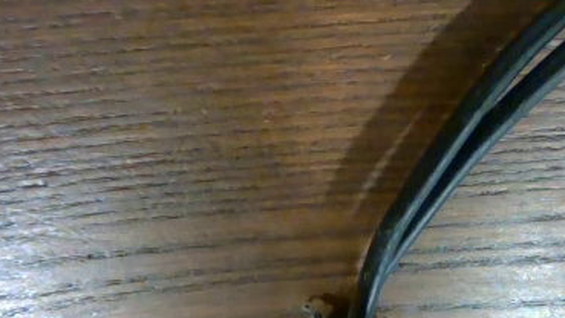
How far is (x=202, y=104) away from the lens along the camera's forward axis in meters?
0.085

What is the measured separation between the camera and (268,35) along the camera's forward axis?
3.13 inches

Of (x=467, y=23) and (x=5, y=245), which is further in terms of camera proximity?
(x=5, y=245)

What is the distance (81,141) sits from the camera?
0.291ft

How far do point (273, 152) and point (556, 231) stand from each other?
0.056 meters

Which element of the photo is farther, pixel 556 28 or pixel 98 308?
pixel 98 308

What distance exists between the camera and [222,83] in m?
0.083

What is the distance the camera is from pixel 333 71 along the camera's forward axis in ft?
0.264

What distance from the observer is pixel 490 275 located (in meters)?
0.093

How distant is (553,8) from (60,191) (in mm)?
86

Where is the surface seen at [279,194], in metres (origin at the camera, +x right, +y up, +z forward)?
(0.000, -0.006, 0.090)

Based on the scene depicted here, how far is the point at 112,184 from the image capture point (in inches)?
3.59

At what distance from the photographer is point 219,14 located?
3.11 inches

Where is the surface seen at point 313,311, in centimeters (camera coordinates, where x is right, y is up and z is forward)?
(0.6, -3.0, 9.7)

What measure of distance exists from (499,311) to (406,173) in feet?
0.125

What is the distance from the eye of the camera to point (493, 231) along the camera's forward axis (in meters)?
0.089

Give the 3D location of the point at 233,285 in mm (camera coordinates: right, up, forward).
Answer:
(-9, -24, 97)

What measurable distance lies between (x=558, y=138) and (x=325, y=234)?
45 mm

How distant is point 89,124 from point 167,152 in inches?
0.51

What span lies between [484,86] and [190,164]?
5.0 centimetres

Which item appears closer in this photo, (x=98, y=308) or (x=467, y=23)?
(x=467, y=23)
